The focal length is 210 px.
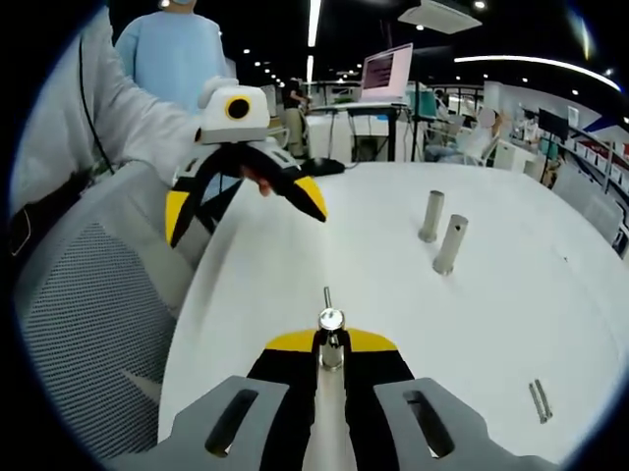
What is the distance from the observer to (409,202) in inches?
13.32

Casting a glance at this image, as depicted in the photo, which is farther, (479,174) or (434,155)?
(434,155)

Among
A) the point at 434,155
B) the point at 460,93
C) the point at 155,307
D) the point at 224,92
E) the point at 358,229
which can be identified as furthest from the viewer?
the point at 460,93

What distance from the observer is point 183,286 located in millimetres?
215

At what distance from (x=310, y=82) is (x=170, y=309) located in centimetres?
559.4

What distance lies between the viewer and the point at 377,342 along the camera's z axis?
0.088m

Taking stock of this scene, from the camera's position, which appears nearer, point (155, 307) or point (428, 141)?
point (155, 307)

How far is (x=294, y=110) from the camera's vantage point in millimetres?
2791

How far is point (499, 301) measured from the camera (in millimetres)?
157

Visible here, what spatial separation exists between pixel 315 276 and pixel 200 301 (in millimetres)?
129

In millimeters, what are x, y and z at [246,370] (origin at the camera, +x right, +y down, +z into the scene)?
(-62, 102, 129)

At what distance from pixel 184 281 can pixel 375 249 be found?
24.6 cm

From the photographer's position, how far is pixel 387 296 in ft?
0.606

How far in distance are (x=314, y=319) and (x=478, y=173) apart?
66.4 cm

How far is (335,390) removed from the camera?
11.8 cm

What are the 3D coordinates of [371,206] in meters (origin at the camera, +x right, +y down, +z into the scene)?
(0.074, -0.052, 0.330)

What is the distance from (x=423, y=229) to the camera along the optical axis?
0.251 metres
